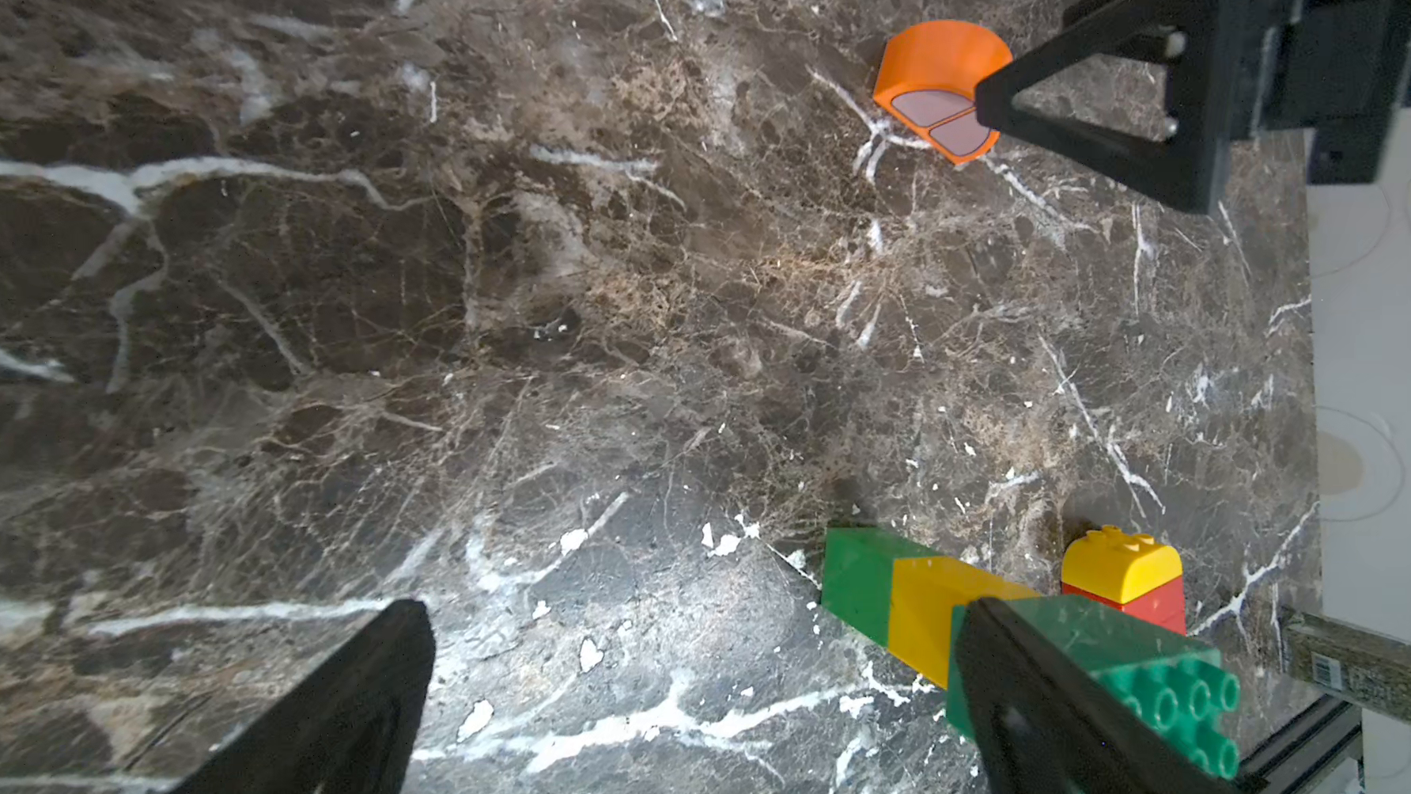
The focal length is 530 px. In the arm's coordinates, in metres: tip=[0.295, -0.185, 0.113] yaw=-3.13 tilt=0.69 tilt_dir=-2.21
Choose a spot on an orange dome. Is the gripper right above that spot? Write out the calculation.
Orange dome: pixel (938, 58)
Spot straight below the gripper: (561, 501)
Offset right in the image ≈ 0.158 m
Offset up in the image ≈ 0.170 m
Image right, in the arm's axes = (cos(yaw), sin(yaw)) = (cos(-3.13), sin(-3.13)) = (-1.000, -0.012)
Image up, in the arm's axes = (-sin(yaw), cos(yaw)) = (0.012, -1.000)
Move = offset right · image right + offset up · image up = 0.158 · (-1.000, -0.012) + 0.170 · (0.012, -1.000) = (-0.156, -0.172) m
Target = tip + move = (0.295, -0.185) + (-0.156, -0.172) = (0.139, -0.357) m
Distance to move = √((-0.156)² + (-0.172)²) = 0.232 m
Lined up (within 0.02 m)? 0.232 ≥ 0.02, so no
